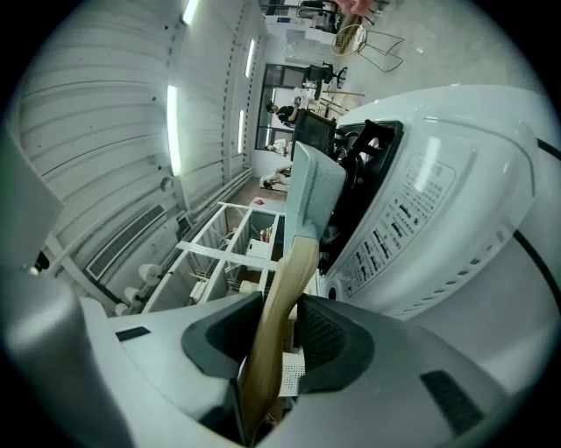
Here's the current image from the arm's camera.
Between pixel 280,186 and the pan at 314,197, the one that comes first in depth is the pan at 314,197.
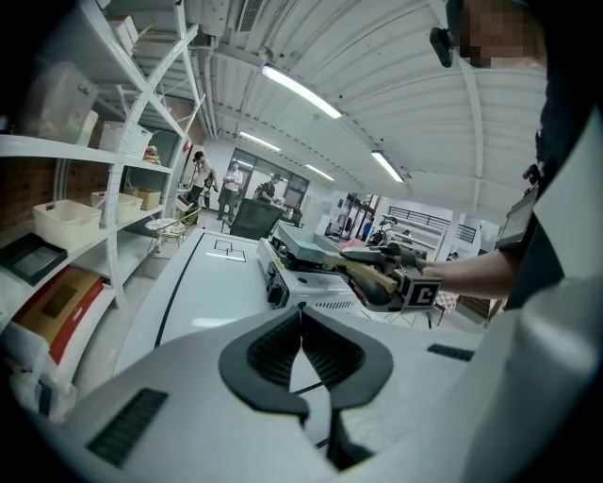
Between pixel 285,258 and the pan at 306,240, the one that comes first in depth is pixel 285,258.
